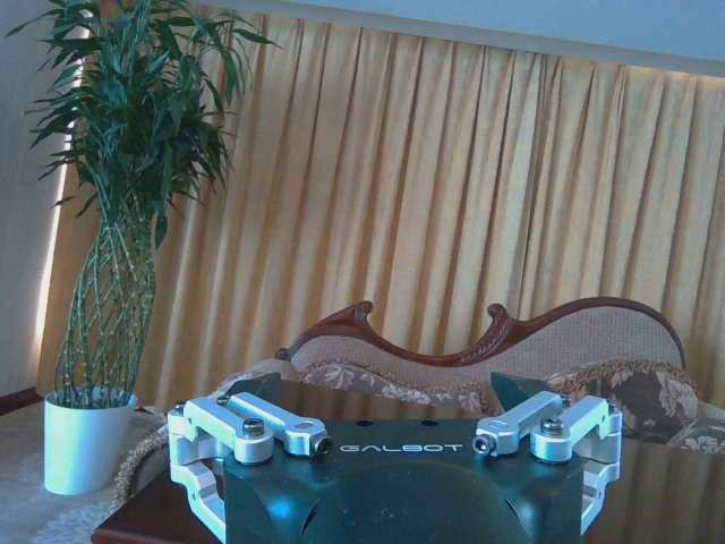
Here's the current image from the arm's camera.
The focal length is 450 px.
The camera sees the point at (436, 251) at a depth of 241 centimeters.
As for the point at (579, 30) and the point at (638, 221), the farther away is the point at (638, 221).
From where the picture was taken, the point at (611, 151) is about 241 centimeters away.
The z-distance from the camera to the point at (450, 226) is 241 centimeters.
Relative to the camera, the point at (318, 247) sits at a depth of 245 centimeters.
